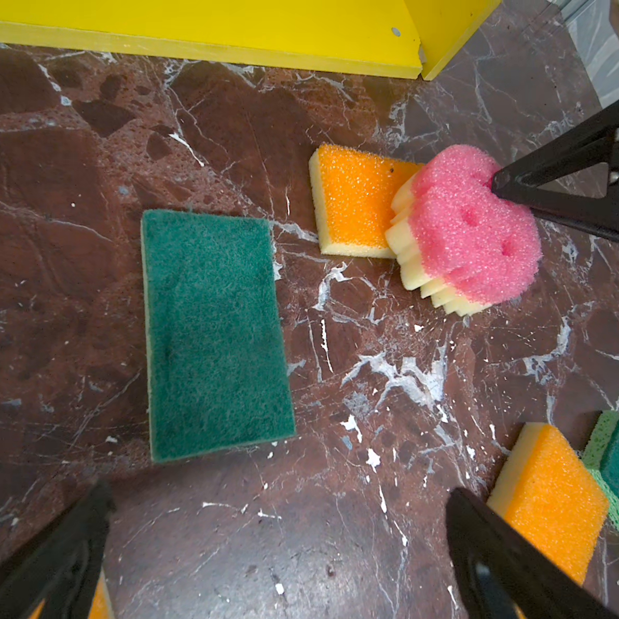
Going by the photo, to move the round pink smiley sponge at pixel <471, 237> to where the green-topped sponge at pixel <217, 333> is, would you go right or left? left
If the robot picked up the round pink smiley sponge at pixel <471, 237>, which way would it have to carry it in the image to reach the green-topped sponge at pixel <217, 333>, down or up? down
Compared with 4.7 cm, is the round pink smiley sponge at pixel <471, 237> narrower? no
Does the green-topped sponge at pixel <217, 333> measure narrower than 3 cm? no
